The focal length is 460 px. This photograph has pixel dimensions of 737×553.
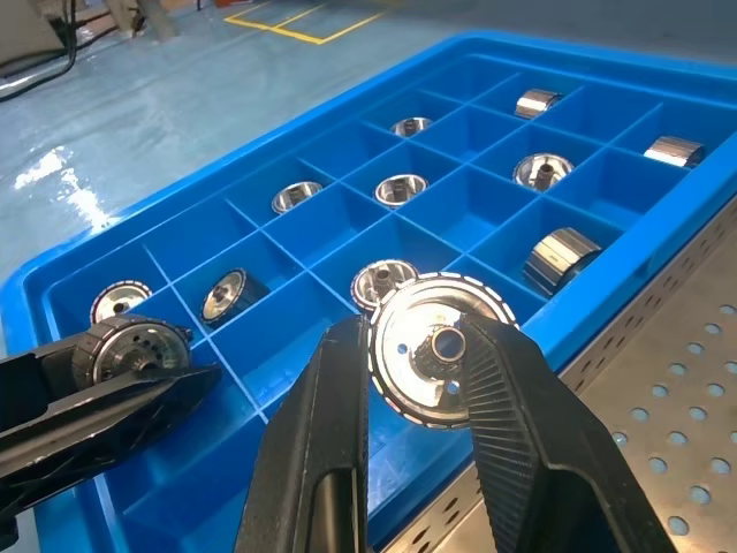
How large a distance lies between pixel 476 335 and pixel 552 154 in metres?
0.209

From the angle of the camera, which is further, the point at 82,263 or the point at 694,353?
the point at 82,263

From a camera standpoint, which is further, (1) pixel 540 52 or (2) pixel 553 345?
(1) pixel 540 52

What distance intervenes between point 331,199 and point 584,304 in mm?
163

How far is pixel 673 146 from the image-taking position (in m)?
0.240

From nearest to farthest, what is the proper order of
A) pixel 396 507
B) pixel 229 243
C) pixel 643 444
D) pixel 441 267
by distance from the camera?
pixel 396 507 < pixel 643 444 < pixel 441 267 < pixel 229 243

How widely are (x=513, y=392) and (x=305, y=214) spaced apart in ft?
0.701

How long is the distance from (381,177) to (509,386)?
0.234 meters

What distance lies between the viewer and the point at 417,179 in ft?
0.932

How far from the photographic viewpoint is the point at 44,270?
243mm

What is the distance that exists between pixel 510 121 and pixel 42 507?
0.978 ft

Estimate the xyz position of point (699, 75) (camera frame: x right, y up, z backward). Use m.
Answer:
(0.178, 0.106, -0.237)

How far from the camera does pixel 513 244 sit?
23.0 cm

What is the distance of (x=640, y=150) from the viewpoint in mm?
257

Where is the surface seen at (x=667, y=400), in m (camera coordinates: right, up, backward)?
(0.129, -0.052, -0.189)

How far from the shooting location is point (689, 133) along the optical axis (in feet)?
0.807

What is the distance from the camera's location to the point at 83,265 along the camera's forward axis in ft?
0.829

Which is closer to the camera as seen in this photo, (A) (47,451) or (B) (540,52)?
(A) (47,451)

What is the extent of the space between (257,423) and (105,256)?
0.151 m

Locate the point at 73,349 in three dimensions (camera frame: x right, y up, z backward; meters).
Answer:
(-0.116, -0.029, -0.182)

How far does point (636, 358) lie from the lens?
0.663ft

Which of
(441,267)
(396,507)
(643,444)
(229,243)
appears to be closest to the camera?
(396,507)

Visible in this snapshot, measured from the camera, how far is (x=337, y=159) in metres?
0.325
